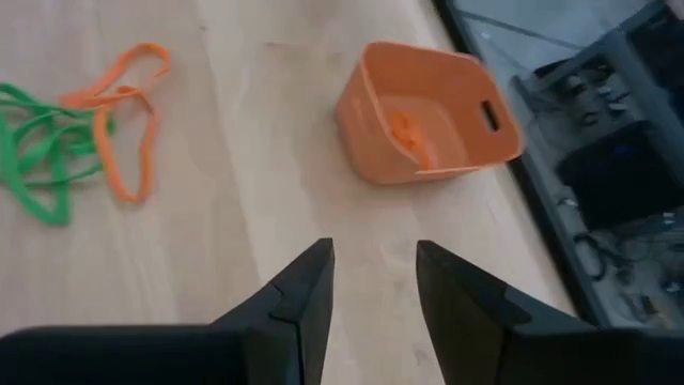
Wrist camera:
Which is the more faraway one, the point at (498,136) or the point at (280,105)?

Farther: the point at (498,136)

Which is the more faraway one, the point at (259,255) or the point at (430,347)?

Farther: the point at (430,347)

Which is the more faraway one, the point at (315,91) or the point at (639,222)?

Farther: the point at (639,222)

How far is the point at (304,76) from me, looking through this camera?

It's about 289 millimeters away.

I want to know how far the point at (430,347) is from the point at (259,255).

Somewhere around 139 millimeters.

